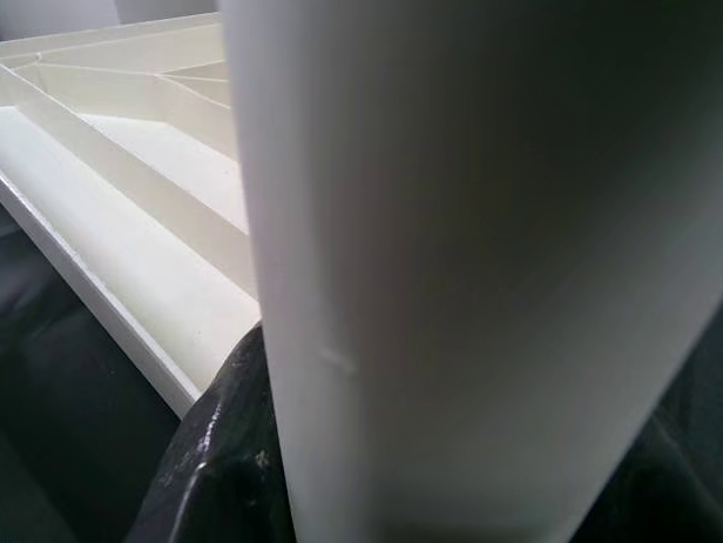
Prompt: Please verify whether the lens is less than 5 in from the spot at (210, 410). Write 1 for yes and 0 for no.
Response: 1

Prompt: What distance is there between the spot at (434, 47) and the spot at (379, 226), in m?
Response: ~0.018 m

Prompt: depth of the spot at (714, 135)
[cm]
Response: The spot at (714, 135) sits about 4.7 cm away.

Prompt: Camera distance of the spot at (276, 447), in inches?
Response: It's roughly 2.4 in from the lens.

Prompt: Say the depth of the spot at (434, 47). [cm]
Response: I'd estimate 4.3 cm.

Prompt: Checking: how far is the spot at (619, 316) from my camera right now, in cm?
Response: It's roughly 5.6 cm from the lens.

